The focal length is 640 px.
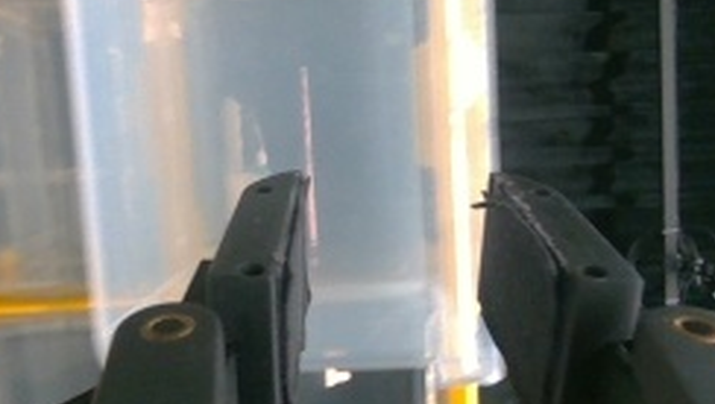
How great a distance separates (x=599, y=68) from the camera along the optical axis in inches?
83.42

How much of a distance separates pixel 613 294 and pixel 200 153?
0.14m

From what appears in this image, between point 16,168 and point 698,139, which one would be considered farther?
point 698,139

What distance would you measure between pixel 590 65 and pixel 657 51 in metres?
0.23

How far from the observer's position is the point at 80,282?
0.727ft

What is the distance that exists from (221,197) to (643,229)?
2197mm

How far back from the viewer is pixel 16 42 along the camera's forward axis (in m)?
0.21

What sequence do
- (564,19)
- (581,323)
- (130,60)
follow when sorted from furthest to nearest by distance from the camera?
(564,19), (130,60), (581,323)

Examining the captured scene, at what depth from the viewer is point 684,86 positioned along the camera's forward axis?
2.13 metres

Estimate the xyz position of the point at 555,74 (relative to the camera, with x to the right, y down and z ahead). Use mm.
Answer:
(650, -419, 2111)

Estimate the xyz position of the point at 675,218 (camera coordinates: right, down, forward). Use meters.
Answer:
(1.054, 0.054, 2.127)

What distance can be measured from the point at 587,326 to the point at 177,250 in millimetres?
139

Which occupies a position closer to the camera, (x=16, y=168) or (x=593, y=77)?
(x=16, y=168)

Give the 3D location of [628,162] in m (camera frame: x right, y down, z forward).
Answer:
(0.902, -0.131, 2.138)

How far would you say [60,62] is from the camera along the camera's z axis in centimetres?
21.4

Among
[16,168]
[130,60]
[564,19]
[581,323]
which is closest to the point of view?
[581,323]

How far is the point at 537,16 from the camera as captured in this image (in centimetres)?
208.7

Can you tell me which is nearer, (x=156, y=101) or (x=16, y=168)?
(x=156, y=101)

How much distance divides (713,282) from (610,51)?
2.668 ft

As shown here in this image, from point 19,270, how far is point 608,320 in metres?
0.20

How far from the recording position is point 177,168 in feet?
0.63

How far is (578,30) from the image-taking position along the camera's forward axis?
6.904ft

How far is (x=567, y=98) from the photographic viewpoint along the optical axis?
2.12 metres
